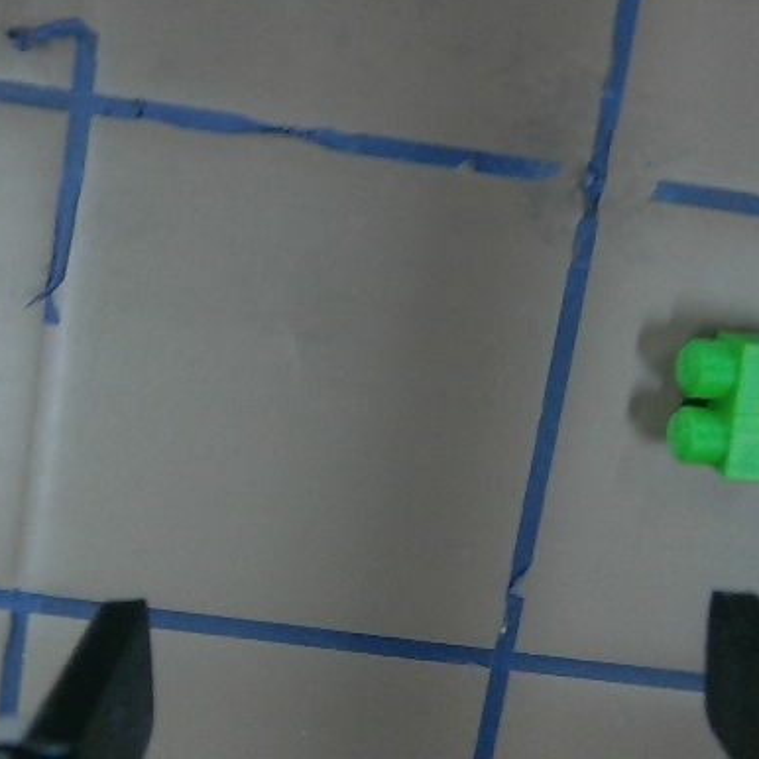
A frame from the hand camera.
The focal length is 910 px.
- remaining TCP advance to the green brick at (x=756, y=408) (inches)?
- roughly 9.6 in
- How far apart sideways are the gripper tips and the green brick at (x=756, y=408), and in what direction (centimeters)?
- right 16.3 cm
